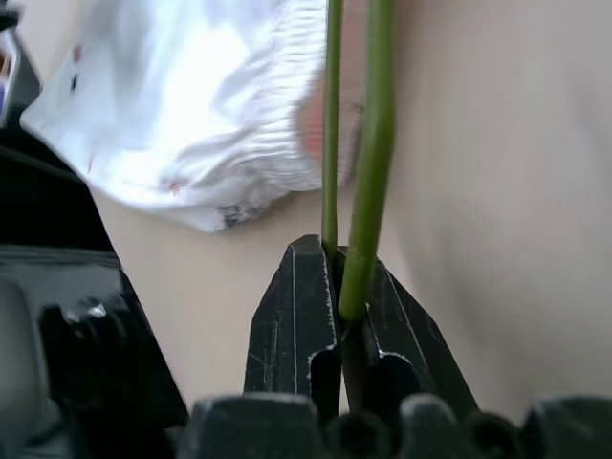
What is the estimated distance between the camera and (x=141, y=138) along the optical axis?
0.25 metres

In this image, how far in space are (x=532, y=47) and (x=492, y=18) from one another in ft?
0.05

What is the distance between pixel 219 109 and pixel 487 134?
0.12 metres

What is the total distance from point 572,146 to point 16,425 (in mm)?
365

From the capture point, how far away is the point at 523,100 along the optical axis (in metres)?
0.12

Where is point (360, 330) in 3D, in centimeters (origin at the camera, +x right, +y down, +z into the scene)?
(1.0, 1.8, 6.5)

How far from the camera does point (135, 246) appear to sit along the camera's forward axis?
0.850ft

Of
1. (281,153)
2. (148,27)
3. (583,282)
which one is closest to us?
(583,282)

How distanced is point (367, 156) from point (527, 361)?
0.09 meters

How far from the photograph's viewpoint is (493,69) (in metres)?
0.12

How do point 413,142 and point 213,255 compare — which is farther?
point 213,255

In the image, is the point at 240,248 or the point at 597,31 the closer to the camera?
the point at 597,31

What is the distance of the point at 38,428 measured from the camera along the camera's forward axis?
287mm

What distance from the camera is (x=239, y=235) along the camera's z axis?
185mm

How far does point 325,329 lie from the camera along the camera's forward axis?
0.06 metres

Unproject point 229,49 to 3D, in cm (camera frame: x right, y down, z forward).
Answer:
(-3.6, -8.9, 18.7)

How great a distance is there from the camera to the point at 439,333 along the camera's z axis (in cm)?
6.4

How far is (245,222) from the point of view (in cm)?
18.2

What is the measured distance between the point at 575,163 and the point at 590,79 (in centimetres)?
2.4

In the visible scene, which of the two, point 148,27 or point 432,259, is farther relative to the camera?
point 148,27

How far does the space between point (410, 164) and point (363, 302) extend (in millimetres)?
84

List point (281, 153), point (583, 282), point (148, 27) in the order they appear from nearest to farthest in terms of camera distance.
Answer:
point (583, 282) → point (281, 153) → point (148, 27)

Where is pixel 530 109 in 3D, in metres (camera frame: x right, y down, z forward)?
(0.070, -0.036, 0.115)
